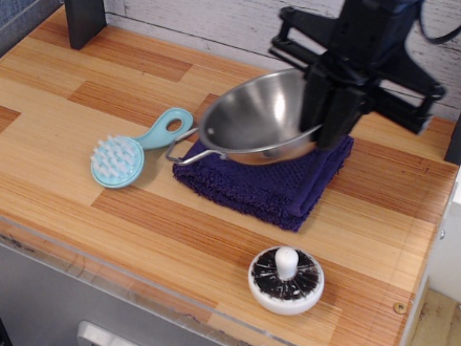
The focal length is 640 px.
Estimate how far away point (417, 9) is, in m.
0.349
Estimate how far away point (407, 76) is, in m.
0.338
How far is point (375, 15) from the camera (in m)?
0.323
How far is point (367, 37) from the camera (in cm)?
33.1
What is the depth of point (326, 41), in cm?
35.0
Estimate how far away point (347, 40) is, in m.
0.340
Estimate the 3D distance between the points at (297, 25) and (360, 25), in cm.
4.1
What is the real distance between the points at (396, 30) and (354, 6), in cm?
2.7
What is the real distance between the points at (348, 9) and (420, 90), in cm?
5.7
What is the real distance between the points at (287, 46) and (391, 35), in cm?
6.4
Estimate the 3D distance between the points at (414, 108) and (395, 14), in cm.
5.9
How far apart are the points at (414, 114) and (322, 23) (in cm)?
7.3
